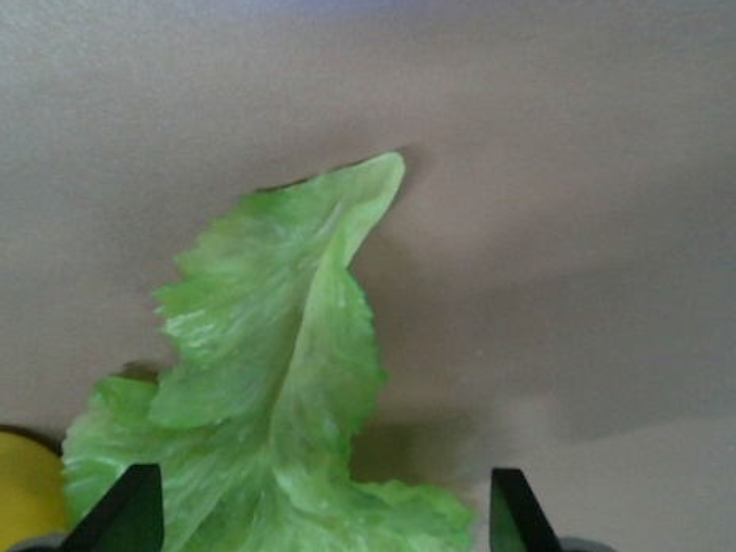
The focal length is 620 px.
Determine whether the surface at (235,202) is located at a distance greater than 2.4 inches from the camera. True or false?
True

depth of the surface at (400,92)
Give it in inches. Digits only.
5.2

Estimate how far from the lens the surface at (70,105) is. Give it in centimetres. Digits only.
13.8

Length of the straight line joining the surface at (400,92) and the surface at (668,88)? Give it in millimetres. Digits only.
57

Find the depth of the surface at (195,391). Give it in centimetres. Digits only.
16.0

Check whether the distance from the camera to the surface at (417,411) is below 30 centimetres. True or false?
True

